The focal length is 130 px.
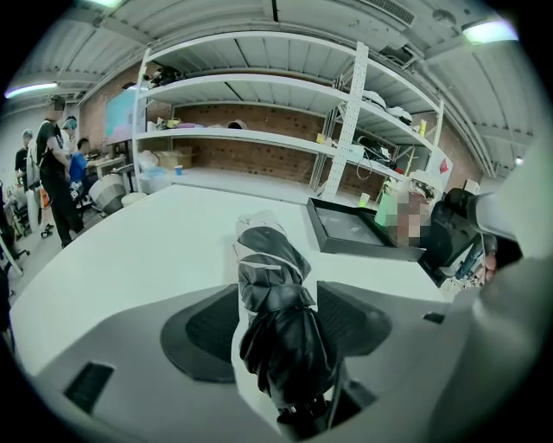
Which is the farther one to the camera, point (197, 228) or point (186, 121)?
point (186, 121)

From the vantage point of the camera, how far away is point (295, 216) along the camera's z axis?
1.141ft

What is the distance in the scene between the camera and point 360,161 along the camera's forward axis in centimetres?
86.8

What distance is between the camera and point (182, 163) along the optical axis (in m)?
1.205

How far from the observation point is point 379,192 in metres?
1.543

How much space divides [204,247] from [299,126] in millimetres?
1589

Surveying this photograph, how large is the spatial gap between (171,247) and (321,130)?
5.539ft

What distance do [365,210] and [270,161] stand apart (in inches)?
52.43

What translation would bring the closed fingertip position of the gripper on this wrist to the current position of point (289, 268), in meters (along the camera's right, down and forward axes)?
(0.004, -0.004, 0.017)

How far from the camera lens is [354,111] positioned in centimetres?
68.7

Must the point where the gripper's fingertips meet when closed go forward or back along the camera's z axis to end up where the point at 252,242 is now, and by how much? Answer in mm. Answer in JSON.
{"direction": "forward", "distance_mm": 38}

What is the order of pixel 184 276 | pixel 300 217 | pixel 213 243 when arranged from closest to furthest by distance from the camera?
pixel 184 276 → pixel 213 243 → pixel 300 217

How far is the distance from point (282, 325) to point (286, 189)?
121.3 cm

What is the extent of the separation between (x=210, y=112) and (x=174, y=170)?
0.831 meters

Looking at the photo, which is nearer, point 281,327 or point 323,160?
point 281,327

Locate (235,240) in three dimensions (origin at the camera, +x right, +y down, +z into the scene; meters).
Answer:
(-0.078, 0.037, 0.228)

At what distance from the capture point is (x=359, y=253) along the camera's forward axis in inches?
9.22

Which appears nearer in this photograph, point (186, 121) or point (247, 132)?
point (247, 132)

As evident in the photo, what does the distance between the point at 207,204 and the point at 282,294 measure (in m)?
0.314

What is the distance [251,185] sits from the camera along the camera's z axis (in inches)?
45.11

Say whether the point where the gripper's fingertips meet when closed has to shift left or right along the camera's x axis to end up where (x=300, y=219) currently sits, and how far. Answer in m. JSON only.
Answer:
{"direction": "right", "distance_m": 0.049}

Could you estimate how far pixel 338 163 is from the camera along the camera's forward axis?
0.881 m

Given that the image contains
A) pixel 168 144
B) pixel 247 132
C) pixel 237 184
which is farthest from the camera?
pixel 168 144

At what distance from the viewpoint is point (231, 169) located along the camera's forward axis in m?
1.545

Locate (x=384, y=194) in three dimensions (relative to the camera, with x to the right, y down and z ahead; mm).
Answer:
(325, -78, 330)

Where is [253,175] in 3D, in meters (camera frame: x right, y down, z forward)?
(-0.295, -0.532, 1.495)

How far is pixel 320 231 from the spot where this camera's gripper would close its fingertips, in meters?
0.166
